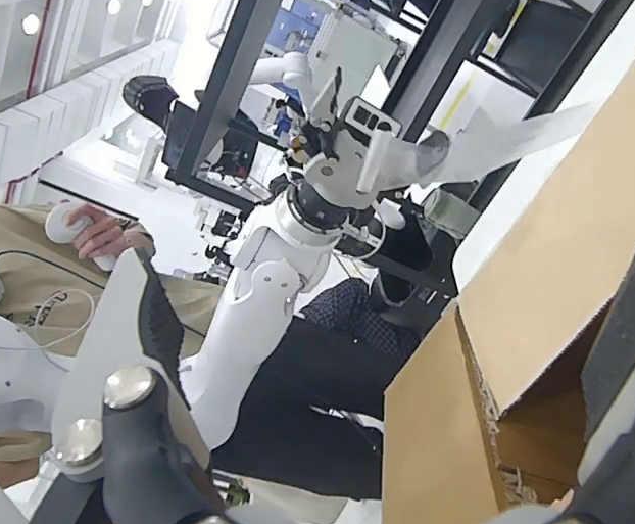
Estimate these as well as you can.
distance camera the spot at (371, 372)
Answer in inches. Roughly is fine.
38 inches

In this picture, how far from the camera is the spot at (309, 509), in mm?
1433 millimetres

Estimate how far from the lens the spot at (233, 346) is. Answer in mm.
594 millimetres

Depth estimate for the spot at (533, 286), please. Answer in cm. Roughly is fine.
31 centimetres

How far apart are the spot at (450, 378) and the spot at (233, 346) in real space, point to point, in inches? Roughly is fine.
12 inches

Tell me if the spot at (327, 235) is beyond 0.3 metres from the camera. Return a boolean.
true

